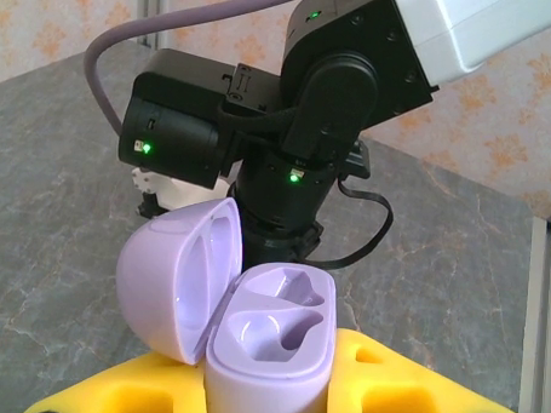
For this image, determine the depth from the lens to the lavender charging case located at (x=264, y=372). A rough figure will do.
0.07 metres
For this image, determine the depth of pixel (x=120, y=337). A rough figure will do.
0.38 metres
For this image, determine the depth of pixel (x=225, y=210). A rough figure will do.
0.09 metres
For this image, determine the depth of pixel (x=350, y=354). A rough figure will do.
0.08 metres
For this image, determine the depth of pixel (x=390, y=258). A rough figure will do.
0.51 metres
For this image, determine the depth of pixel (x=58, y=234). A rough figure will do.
0.45 metres
